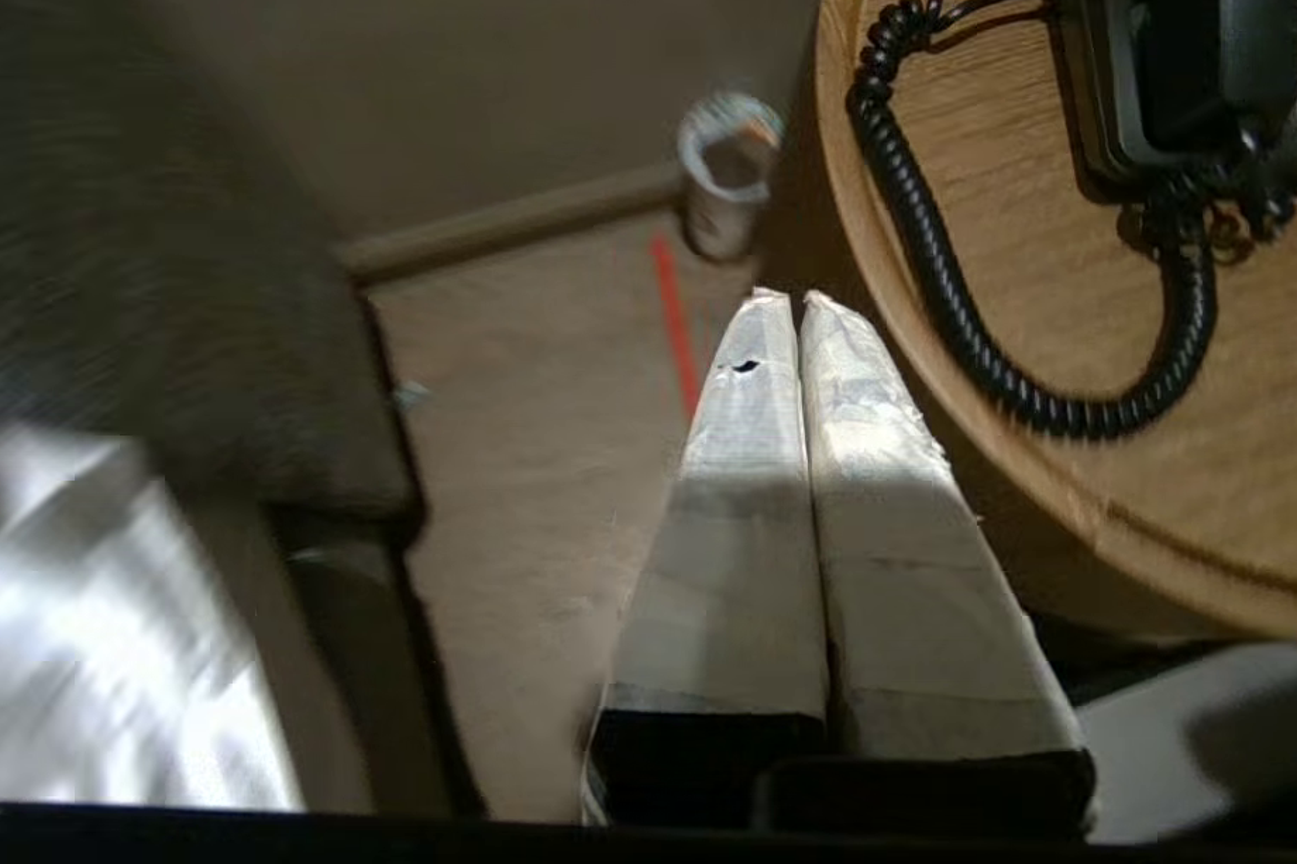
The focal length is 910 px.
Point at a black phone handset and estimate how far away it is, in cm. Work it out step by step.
Location: (1191, 13)
Opposite edges: (860, 144), (1275, 144)
Apparent size = 1275 - 860 = 415 px
Real size ~ 14.1 cm
Depth = focal length * real size / apparent size = 910 * 14.1 / 415 = 30.9 cm
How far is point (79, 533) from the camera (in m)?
0.269
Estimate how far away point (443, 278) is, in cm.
95.9
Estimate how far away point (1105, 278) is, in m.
0.348
